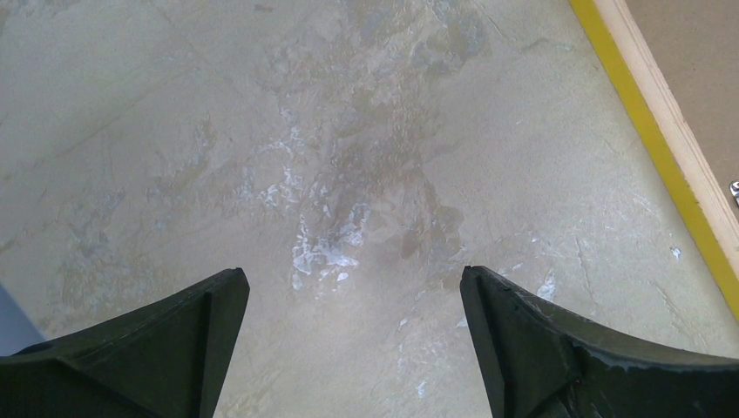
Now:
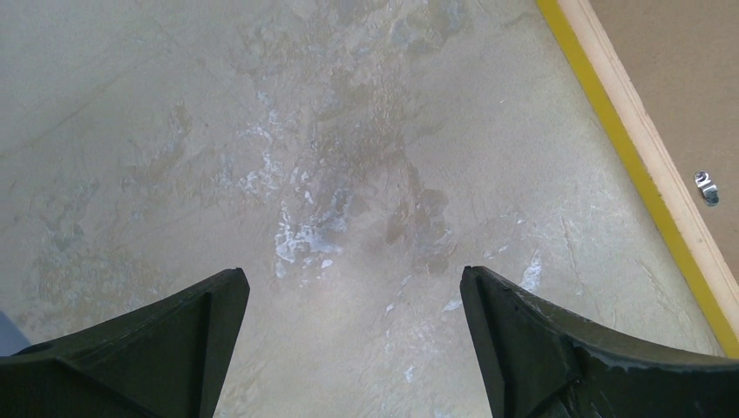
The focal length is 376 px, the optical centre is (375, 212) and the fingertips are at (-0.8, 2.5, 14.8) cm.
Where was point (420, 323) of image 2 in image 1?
[433, 338]
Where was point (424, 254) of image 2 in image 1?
[439, 270]
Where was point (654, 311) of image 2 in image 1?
[669, 333]
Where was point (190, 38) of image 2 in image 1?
[218, 57]
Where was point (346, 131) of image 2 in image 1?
[365, 147]
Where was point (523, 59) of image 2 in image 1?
[539, 82]
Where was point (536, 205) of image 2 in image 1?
[550, 225]
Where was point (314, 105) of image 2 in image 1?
[335, 122]
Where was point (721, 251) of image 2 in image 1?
out of view
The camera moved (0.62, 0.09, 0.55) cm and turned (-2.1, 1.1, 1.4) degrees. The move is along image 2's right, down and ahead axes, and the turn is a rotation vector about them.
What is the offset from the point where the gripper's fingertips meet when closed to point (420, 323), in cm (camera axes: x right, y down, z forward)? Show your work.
Same point in image 1: (433, 338)
Lens distortion: small
With the camera's turn undone = (433, 338) rotated by (2.1, -1.1, -1.4) degrees = (428, 321)
Disparity in x = 428 - 420 = 8 px, too small to triangulate
Estimated depth ≈ 25.7 cm
Right of the camera = (x - centre x) · depth / focal length = (420 - 375) · 25.7 / 376 = 3.1 cm
Down from the camera = (y - centre y) · depth / focal length = (323 - 212) · 25.7 / 376 = 7.6 cm
From the fingertips = (right, down, depth) - fingertips = (3.1, 7.6, 25.7) - (-0.8, 2.5, 14.8) = (3.9, 5.1, 10.9) cm
Between the fingers? no
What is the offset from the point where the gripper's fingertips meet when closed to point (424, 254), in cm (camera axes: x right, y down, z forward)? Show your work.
Same point in image 1: (439, 270)
Lens distortion: small
With the camera's turn undone = (439, 270) rotated by (2.1, -1.1, -1.4) degrees = (433, 254)
Disparity in x = 433 - 424 = 9 px, too small to triangulate
Estimated depth ≈ 24.9 cm
Right of the camera = (x - centre x) · depth / focal length = (424 - 375) · 24.9 / 376 = 3.2 cm
Down from the camera = (y - centre y) · depth / focal length = (254 - 212) · 24.9 / 376 = 2.8 cm
From the fingertips = (right, down, depth) - fingertips = (3.2, 2.8, 24.9) - (-0.8, 2.5, 14.8) = (4.0, 0.3, 10.1) cm
Between the fingers? no
